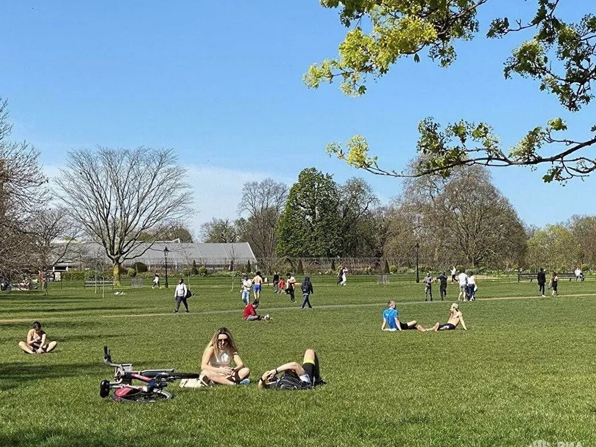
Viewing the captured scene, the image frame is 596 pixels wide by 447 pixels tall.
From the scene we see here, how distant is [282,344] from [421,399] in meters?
9.10

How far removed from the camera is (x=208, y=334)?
22920 millimetres

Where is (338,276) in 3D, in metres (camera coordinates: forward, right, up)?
(77.17, 4.04, -5.27)

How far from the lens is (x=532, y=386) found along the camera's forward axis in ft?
38.2

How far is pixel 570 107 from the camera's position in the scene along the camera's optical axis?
22.4 ft

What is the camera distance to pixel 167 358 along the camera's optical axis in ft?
54.6

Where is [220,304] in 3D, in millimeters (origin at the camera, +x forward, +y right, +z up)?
(42842, -4250, -4448)

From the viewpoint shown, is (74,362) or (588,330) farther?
(588,330)

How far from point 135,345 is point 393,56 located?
15721 mm

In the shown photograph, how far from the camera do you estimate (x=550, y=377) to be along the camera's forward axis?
12604 millimetres

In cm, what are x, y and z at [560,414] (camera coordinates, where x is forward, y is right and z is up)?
(941, 318, -231)

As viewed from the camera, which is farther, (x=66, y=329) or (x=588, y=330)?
(x=66, y=329)

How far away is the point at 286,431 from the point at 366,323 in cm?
1823

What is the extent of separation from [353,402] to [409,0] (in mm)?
6297

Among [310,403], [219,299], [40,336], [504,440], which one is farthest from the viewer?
[219,299]

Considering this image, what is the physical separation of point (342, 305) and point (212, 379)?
26934mm

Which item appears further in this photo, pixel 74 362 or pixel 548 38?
pixel 74 362

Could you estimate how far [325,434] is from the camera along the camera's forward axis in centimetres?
855

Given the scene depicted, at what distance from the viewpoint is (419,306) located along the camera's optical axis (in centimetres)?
3713

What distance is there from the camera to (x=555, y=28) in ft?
21.5

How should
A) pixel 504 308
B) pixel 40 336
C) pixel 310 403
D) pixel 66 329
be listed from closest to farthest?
pixel 310 403 < pixel 40 336 < pixel 66 329 < pixel 504 308

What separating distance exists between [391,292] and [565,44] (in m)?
48.0

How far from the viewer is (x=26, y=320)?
31.4 meters
